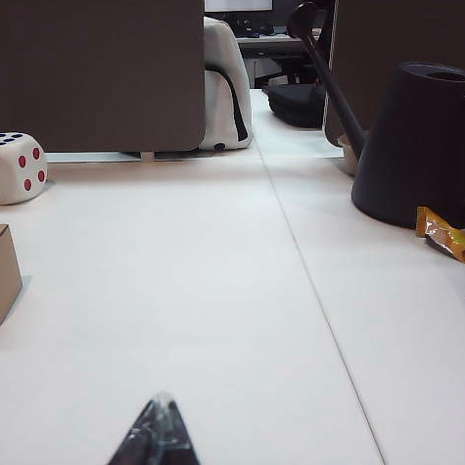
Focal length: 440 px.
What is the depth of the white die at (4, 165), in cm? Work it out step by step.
Real size ≈ 10.2 cm
Edges: (4, 132), (4, 204)
Apparent size = 204 - 132 = 72 px
Distance = focal length * real size / apparent size = 440 * 10.2 / 72 = 62.3 cm
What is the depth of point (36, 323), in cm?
38.1
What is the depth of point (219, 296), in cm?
41.4
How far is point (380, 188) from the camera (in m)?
0.560
